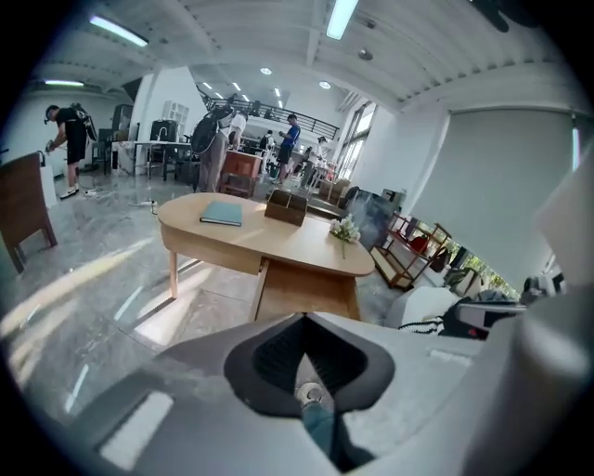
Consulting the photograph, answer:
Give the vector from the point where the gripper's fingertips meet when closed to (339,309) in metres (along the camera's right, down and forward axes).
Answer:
(0.128, 0.184, 0.348)

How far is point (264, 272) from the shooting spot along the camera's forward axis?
406 millimetres

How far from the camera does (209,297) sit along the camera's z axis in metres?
0.642

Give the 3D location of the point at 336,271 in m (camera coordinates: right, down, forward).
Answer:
(0.118, 0.096, 0.450)

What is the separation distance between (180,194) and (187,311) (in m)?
1.956

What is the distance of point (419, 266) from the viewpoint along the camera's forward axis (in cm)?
122.6

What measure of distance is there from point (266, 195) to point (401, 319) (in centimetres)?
245.7

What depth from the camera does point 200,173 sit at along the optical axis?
1597mm

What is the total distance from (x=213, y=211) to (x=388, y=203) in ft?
6.112

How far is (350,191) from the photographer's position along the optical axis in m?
2.755

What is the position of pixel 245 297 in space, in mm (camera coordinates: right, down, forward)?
(-312, 317, 729)

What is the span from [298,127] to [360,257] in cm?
304.3

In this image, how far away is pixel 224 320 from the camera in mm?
571

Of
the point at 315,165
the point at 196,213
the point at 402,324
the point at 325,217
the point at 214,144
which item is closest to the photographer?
the point at 196,213

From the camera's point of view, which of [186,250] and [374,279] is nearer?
[186,250]

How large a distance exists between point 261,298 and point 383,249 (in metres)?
1.858

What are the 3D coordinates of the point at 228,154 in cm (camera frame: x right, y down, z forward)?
(-118.3, -143.5, 193.3)

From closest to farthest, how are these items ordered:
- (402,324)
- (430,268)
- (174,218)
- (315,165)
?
(174,218) → (402,324) → (430,268) → (315,165)

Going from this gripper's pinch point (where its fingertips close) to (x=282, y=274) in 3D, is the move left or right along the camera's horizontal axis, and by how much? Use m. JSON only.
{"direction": "left", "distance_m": 0.074}

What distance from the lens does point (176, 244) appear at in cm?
40.6

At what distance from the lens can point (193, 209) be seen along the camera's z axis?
0.485m

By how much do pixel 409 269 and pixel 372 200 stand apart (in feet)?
3.045

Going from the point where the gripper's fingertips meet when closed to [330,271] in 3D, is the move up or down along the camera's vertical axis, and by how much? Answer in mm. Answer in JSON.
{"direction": "down", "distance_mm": 45}

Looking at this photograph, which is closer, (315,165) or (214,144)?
(214,144)

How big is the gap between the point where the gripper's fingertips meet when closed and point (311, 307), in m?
0.365

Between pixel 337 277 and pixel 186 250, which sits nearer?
pixel 186 250

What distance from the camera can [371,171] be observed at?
255.0 centimetres
